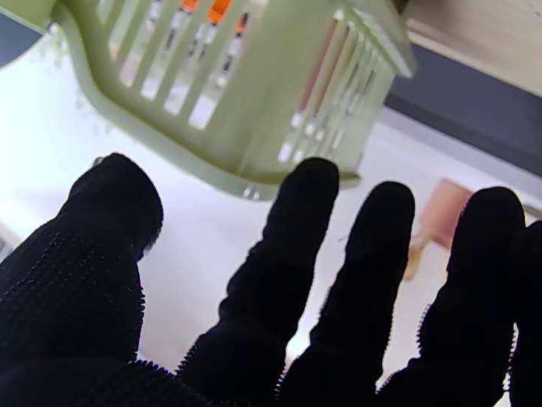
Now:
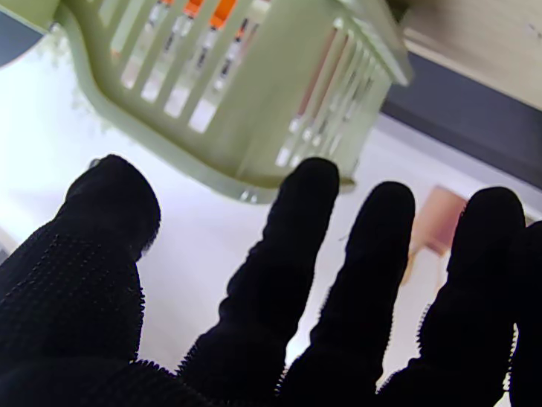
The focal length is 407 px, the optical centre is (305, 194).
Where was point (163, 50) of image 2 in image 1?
[164, 48]
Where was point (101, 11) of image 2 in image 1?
[98, 9]
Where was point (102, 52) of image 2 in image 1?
[101, 50]
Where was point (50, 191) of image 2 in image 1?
[57, 190]
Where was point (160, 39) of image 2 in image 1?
[159, 36]
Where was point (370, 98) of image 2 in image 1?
[373, 91]
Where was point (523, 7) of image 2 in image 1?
out of view
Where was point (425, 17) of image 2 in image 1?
[428, 7]
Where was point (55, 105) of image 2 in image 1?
[59, 105]
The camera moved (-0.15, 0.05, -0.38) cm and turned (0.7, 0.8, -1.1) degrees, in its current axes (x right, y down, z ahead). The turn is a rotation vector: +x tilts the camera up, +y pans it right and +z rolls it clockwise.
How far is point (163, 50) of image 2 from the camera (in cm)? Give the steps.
Same point in image 1: (164, 48)
Lens distortion: small
With the camera's turn undone = (164, 48) rotated by (-0.7, -0.8, 1.1) degrees = (161, 50)
Parallax in x = 161 - 163 = -2 px, too small to triangulate
Depth by eye: about 25.0 cm
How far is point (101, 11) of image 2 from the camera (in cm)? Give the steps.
Same point in image 1: (98, 9)
Lens distortion: small
With the camera's turn undone = (98, 9) rotated by (-0.7, -0.8, 1.1) degrees = (96, 10)
Parallax in x = 96 - 101 = -5 px, too small to triangulate
Depth by eye: about 26.4 cm
